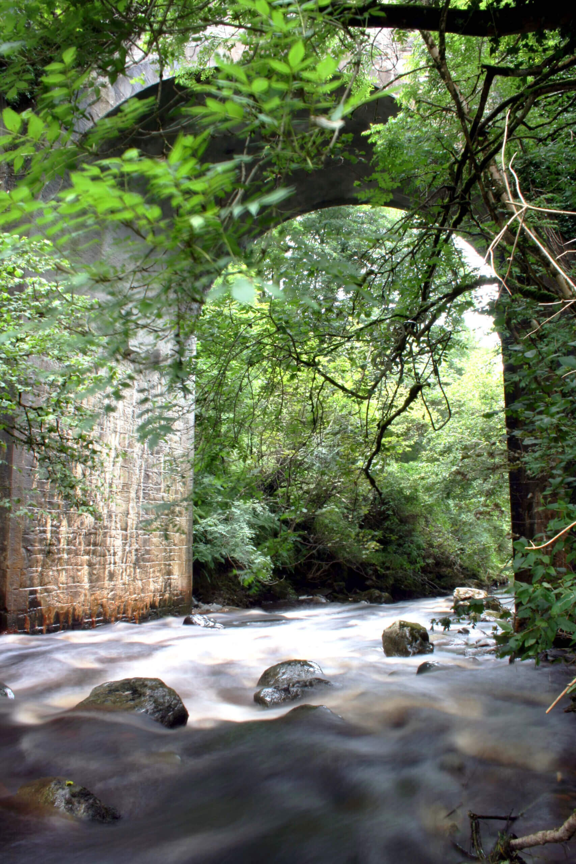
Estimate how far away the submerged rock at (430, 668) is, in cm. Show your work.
Edges: (415, 673), (447, 665)
True span ≈ 29.0 cm
Span in the image = √((447 − 415)² + (673 − 665)²) = 33 px
Focal length ≈ 590 px
Depth = focal length × true span / span in the image = 590 × 29.0 / 33 = 518.5 cm
